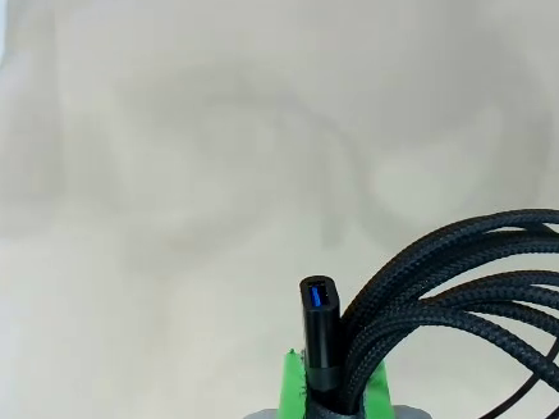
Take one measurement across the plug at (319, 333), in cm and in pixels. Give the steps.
True size ≈ 1.0 cm
Edges: (305, 335), (339, 332)
Apparent size = √((339 − 305)² + (335 − 332)²) = 34 px
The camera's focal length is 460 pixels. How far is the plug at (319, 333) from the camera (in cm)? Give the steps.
Depth = focal length × true size ÷ apparent size = 460 × 1.0 ÷ 34 = 13.5 cm
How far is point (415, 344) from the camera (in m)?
0.299
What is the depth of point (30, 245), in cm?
26.4
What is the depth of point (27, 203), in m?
0.254
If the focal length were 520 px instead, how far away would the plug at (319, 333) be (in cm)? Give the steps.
Depth = focal length × true size ÷ apparent size = 520 × 1.0 ÷ 34 = 15.3 cm
